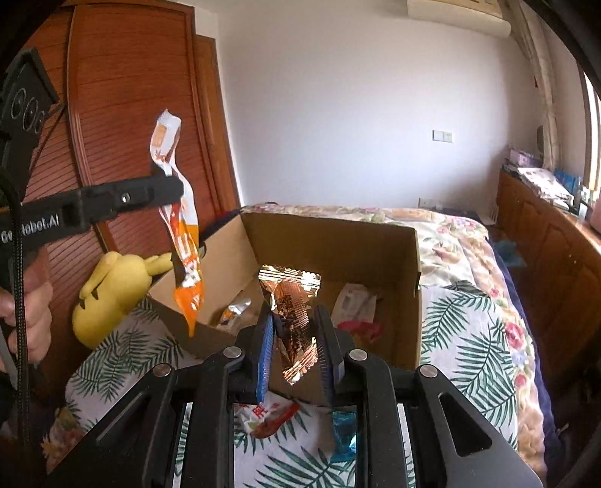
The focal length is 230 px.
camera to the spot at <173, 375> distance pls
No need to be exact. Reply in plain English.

It's roughly 0.06m from the lens.

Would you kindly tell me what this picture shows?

It shows two black grippers holding packets at an open cardboard box on a bed in a bedroom.

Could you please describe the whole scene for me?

A black gripper holds a shiny brown and white wrapper in front of an open cardboard box, while another black robotic arm at the left holds up an orange and white packet. The box rests on a bed with leaf-patterned and floral covers, with a few more packets in and around it and a yellow plush toy to the left. Behind are a plain white wall, a reddish-brown wooden wardrobe on the left and a wooden cabinet on the right.

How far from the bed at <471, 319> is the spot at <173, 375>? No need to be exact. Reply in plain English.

Estimated: 0.40m.

